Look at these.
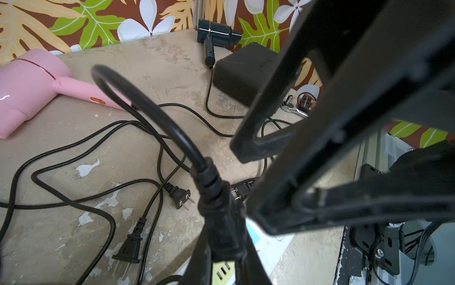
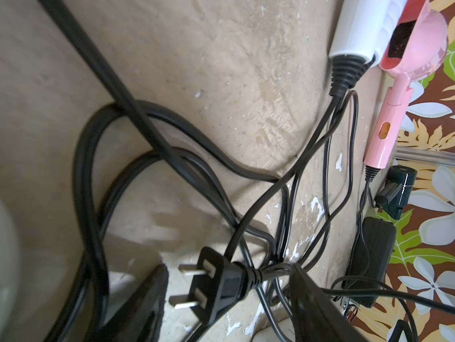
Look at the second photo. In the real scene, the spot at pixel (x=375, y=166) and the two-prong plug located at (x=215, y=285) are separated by 356 mm, point to point.
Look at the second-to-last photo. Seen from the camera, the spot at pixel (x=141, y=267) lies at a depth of 194 mm.
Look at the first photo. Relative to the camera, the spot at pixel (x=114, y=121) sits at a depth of 311 mm.
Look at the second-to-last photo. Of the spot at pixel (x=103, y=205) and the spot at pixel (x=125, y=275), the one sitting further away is the spot at pixel (x=103, y=205).
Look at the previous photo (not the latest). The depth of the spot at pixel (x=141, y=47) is 498 mm.
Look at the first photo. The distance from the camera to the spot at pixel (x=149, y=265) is 197 mm.
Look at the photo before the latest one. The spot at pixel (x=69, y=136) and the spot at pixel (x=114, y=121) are 70 mm apart.
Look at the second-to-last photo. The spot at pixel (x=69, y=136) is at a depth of 274 mm.
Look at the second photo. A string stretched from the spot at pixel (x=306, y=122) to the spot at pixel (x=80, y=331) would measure 185 mm.
